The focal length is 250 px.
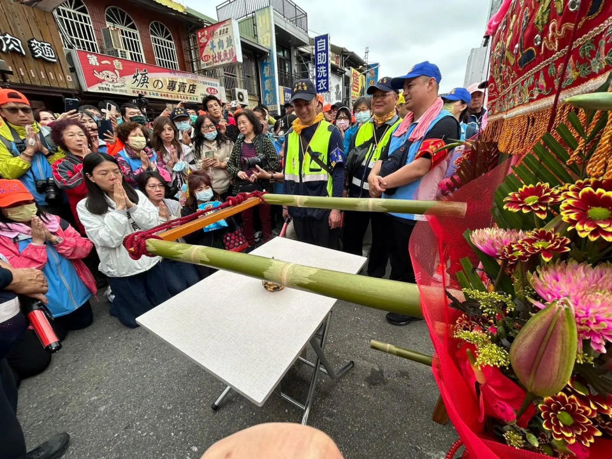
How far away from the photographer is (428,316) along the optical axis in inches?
19.3

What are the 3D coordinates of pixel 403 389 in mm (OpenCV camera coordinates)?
(684, 1124, 1792)

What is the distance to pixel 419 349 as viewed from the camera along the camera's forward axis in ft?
6.92

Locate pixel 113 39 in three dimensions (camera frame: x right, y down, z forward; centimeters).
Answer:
(-606, -600, 802)

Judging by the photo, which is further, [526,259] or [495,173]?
[495,173]

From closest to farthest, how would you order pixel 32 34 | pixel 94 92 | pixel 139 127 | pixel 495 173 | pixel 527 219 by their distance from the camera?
pixel 527 219 → pixel 495 173 → pixel 139 127 → pixel 32 34 → pixel 94 92

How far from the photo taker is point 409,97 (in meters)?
1.99

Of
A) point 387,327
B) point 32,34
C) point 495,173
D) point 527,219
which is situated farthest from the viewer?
point 32,34

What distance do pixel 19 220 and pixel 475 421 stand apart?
3.11 metres

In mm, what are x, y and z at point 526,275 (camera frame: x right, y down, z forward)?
(423, 88, 490)

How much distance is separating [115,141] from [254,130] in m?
1.86

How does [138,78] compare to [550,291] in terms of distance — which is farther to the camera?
[138,78]

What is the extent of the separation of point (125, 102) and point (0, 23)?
274 cm

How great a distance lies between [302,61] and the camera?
17344 millimetres

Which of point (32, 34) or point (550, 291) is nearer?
point (550, 291)

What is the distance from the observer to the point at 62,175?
2.56 m

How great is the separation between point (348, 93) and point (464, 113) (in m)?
20.1

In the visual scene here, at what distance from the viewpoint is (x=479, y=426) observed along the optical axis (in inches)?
19.3

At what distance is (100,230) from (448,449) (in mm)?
2927

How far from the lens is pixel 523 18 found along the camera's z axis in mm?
1012

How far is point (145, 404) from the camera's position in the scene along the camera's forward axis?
1789mm

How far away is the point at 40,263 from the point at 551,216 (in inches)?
127

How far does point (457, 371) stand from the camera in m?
0.51
